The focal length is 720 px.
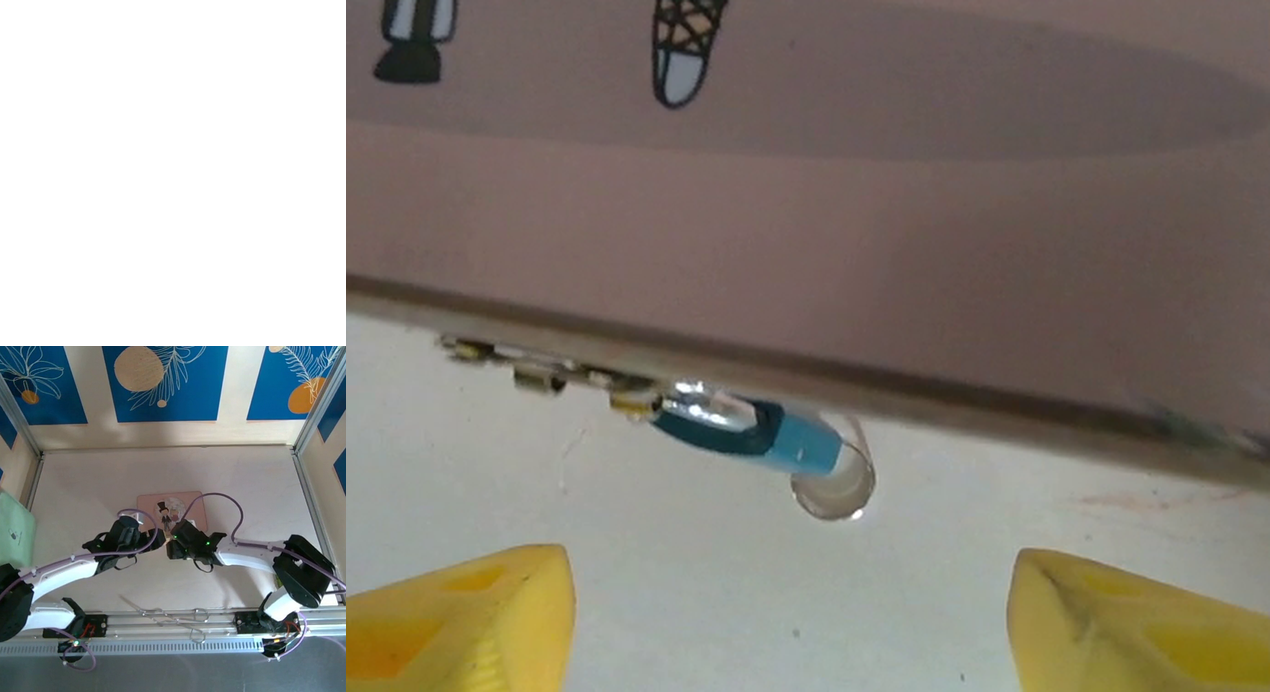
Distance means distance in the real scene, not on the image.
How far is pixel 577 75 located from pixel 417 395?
0.406 feet

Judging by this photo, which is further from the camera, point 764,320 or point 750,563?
point 750,563

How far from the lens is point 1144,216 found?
0.04m

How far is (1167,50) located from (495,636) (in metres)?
0.08

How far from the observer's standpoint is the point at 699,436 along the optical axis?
0.310 ft

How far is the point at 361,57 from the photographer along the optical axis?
60mm

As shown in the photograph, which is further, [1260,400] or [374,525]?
[374,525]

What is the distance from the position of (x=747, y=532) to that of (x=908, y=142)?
102 mm

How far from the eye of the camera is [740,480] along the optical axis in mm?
137

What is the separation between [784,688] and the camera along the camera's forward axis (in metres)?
0.13

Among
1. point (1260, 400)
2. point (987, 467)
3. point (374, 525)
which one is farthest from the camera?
point (374, 525)

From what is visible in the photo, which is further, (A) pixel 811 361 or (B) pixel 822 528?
(B) pixel 822 528

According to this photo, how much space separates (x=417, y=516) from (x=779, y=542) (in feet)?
0.27

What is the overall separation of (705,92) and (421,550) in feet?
0.46

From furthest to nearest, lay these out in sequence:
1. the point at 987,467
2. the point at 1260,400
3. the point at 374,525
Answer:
1. the point at 374,525
2. the point at 987,467
3. the point at 1260,400

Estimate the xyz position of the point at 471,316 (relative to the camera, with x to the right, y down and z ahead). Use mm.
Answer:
(-27, -2, 57)

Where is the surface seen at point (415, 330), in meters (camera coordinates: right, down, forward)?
(-0.087, -0.003, 0.155)

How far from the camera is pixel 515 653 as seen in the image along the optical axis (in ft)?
0.25

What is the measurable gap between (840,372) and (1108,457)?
0.02 meters

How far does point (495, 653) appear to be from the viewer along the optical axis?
7.1 centimetres

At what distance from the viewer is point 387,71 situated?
0.06 metres

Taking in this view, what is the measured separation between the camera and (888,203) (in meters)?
0.05

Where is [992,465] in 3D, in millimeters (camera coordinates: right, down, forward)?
(32, 21, 127)
